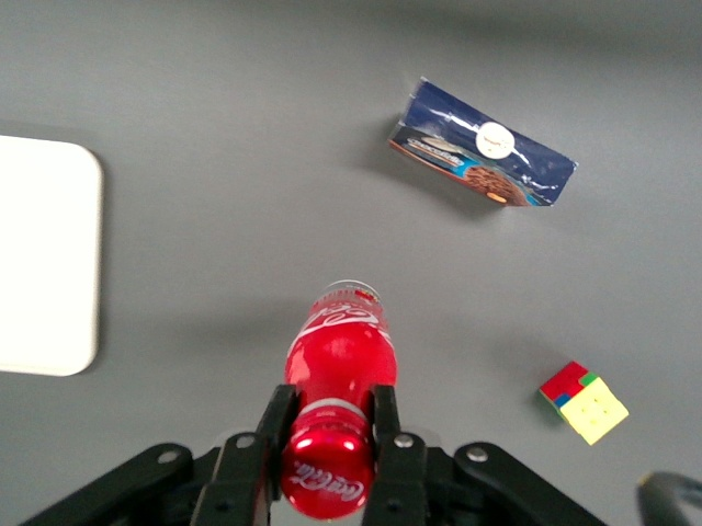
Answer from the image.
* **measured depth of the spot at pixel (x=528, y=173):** 36 centimeters
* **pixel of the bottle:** (x=337, y=357)
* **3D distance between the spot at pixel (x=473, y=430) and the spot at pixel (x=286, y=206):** 35 centimeters
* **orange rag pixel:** no orange rag in this image
